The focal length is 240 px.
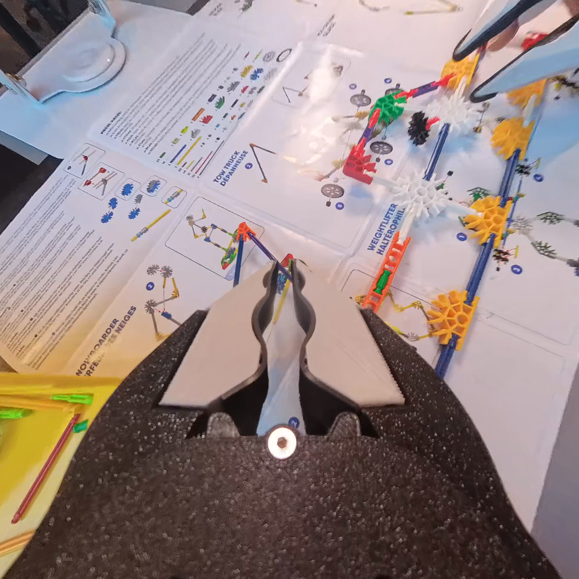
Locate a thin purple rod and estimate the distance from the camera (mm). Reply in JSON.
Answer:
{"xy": [260, 247], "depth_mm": 181}

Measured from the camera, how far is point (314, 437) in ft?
0.177

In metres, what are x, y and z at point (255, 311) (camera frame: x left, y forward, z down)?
(0.013, 0.095, 0.009)

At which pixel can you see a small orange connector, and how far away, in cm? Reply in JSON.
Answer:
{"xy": [243, 230], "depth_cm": 18.7}

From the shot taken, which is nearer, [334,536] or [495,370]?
[334,536]

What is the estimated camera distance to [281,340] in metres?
0.165

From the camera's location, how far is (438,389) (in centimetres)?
6.8

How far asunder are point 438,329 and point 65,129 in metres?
0.390

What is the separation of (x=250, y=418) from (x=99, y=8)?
466mm

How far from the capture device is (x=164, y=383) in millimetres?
68

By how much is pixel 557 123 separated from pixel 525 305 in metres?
0.154

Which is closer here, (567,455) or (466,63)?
(567,455)

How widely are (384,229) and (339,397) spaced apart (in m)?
0.149

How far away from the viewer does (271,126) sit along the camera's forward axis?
221 millimetres

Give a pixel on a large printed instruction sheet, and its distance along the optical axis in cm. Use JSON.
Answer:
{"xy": [297, 219], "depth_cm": 19.1}

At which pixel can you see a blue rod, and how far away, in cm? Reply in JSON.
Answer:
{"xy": [238, 260], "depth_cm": 18.2}

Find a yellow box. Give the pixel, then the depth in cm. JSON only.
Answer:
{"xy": [28, 454], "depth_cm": 15.9}

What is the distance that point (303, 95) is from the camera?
0.747 ft

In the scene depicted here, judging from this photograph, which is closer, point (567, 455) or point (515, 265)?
point (567, 455)

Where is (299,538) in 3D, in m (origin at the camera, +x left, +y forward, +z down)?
(-0.002, 0.040, 0.041)

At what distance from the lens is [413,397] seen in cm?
6.6

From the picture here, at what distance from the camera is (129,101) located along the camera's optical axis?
253 millimetres
